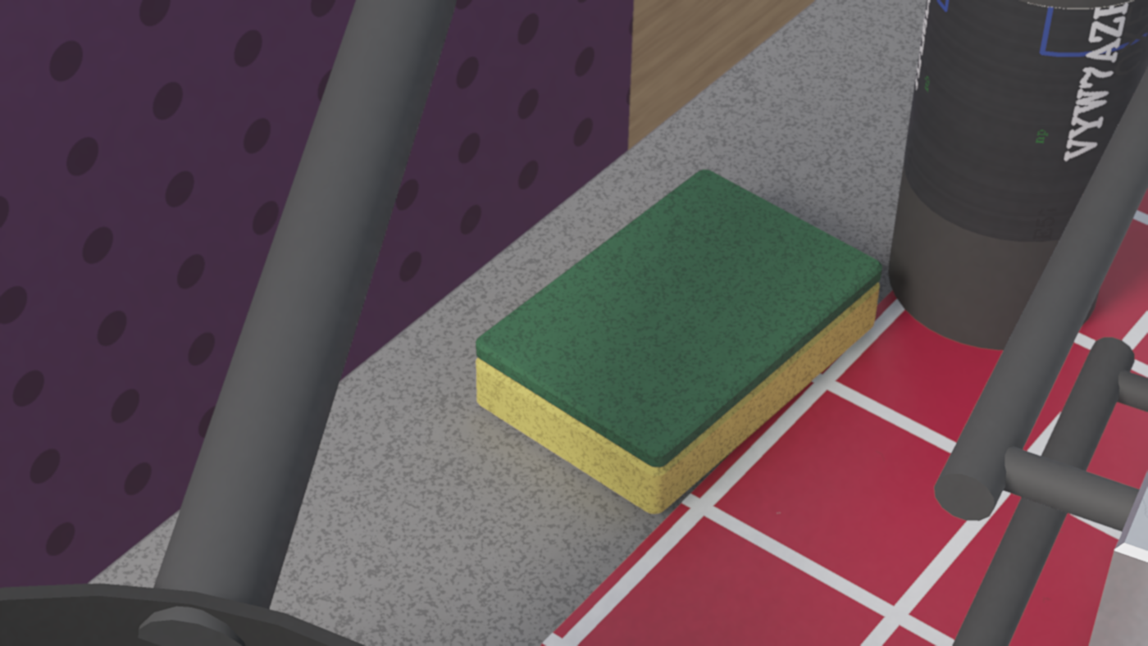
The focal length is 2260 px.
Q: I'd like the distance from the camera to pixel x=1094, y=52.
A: Estimated at 22.0 inches.
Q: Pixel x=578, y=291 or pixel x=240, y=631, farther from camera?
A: Pixel x=578, y=291 lies farther out.
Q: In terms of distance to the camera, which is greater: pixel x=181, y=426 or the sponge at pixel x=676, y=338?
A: I think pixel x=181, y=426.
